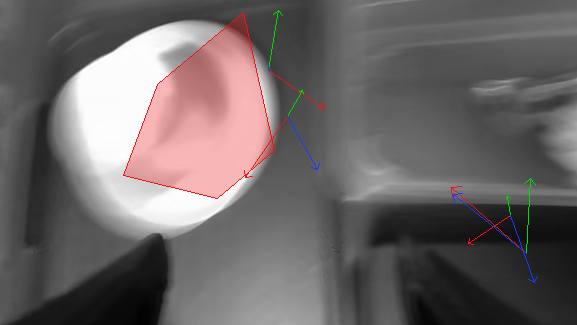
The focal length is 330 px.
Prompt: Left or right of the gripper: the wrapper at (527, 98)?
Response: Right

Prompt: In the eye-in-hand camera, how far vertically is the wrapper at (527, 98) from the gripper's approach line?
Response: Up 0.4 centimeters

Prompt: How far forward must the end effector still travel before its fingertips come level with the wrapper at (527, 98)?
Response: About 15.0 centimeters

